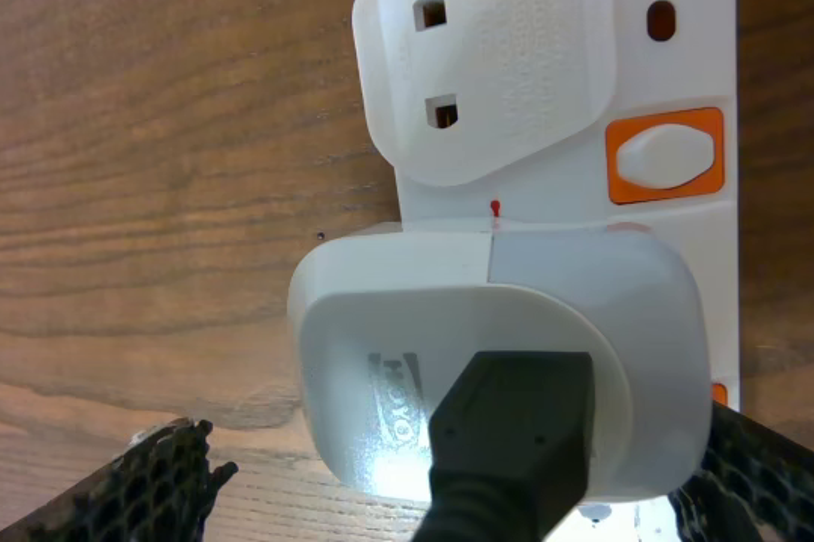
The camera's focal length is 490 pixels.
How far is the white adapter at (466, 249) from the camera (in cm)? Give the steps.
Physical span ≈ 7.8 cm
Edges: (316, 249), (736, 249)
Span in the image = 736 - 316 = 420 px
Distance from the camera = focal length × physical span / span in the image = 490 × 7.8 / 420 = 9.1 cm
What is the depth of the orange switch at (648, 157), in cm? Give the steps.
Physical span ≈ 2.1 cm
Edges: (607, 162), (723, 149)
Span in the image = √((723 - 607)² + (162 - 149)²) = 117 px
Distance from the camera = focal length × physical span / span in the image = 490 × 2.1 / 117 = 8.8 cm
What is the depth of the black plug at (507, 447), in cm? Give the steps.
Physical span ≈ 1.6 cm
Edges: (431, 441), (589, 455)
Span in the image = √((589 - 431)² + (455 - 441)²) = 159 px
Distance from the camera = focal length × physical span / span in the image = 490 × 1.6 / 159 = 4.9 cm
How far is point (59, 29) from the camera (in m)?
0.159
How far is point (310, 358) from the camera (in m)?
0.084
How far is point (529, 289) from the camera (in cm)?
6.8
